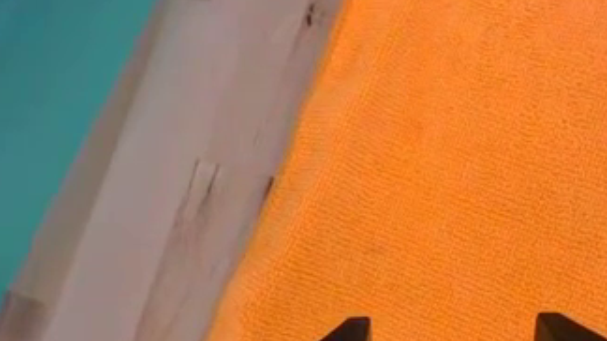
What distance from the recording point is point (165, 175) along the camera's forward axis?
28.2cm

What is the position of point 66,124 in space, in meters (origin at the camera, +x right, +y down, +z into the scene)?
(-0.108, -0.020, 0.305)

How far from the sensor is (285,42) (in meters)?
0.278

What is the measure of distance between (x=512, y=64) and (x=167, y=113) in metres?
0.155

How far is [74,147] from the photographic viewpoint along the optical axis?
0.997ft

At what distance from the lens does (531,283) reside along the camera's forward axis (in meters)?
0.198

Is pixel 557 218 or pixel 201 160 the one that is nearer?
pixel 557 218

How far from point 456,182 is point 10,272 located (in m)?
0.209

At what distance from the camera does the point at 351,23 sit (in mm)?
266

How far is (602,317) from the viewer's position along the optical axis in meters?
0.185

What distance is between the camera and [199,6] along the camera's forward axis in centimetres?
30.6

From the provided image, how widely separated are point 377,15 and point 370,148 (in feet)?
0.196

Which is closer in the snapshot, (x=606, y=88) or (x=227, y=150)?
(x=606, y=88)

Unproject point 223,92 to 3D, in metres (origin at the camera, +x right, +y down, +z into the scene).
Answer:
(-0.034, -0.034, 0.284)

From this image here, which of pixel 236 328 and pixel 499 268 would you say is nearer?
pixel 499 268

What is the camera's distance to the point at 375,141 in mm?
242

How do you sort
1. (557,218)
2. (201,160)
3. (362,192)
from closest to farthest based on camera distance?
(557,218)
(362,192)
(201,160)

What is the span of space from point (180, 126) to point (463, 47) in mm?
130

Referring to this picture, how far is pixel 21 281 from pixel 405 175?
18.7cm

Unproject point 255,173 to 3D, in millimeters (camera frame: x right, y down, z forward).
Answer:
(-19, 2, 263)

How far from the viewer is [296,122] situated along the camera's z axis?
26.3 centimetres

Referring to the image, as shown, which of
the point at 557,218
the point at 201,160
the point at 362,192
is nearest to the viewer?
the point at 557,218

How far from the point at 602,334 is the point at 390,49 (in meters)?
0.139
